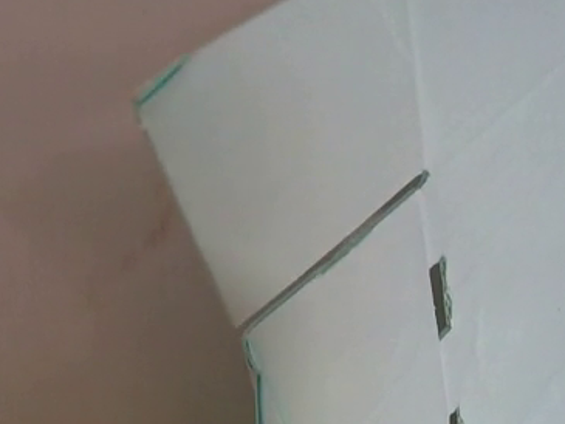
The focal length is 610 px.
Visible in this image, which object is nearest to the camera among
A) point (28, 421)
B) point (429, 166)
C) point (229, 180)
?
point (28, 421)

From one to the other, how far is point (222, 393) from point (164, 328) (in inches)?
0.73

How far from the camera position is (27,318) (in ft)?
0.341

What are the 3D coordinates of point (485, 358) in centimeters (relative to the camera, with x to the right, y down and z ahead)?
(5.4, 3.9, 16.0)

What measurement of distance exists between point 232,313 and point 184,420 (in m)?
0.023

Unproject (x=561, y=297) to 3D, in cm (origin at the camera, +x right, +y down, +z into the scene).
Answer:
(8.3, 2.6, 18.2)

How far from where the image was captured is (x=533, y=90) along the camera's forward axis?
17.5 cm

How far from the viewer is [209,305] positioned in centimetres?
12.3

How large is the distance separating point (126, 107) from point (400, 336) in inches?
3.15

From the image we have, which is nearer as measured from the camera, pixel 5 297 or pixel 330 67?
pixel 5 297

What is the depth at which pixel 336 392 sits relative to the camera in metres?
0.132

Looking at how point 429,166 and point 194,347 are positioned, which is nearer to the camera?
point 194,347

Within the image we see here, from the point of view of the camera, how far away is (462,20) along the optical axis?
0.161 m

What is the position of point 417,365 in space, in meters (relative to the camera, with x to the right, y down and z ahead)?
(0.033, 0.037, 0.146)

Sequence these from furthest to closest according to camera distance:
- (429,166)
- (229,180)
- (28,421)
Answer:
(429,166) > (229,180) > (28,421)

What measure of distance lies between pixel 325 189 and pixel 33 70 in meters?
0.062

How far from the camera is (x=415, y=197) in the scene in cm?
14.8

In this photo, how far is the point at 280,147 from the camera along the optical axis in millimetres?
128

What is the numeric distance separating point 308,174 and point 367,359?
0.145 ft

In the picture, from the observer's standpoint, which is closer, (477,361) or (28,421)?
(28,421)

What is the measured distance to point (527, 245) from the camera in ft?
0.565

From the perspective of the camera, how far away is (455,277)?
15.5cm

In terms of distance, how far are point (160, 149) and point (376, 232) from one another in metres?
0.053
